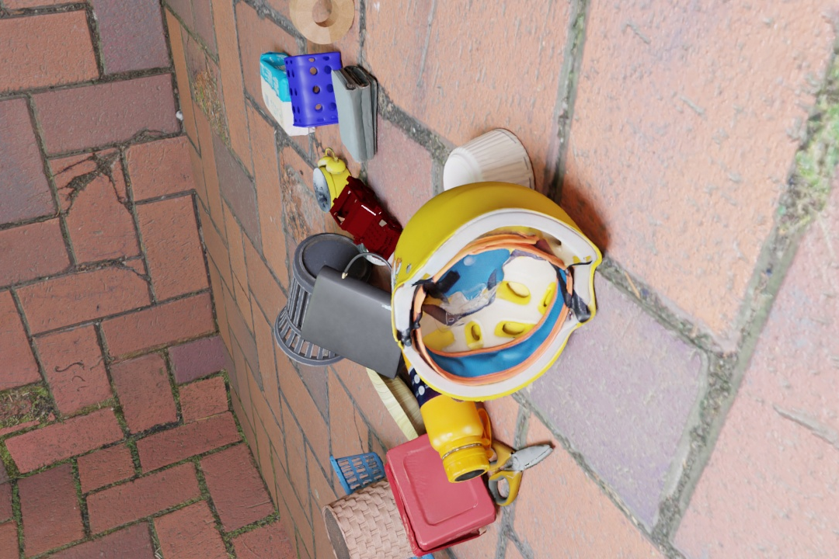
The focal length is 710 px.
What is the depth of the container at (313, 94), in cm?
119.5
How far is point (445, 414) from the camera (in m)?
0.97
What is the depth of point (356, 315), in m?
1.12
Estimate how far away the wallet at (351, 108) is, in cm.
111.3
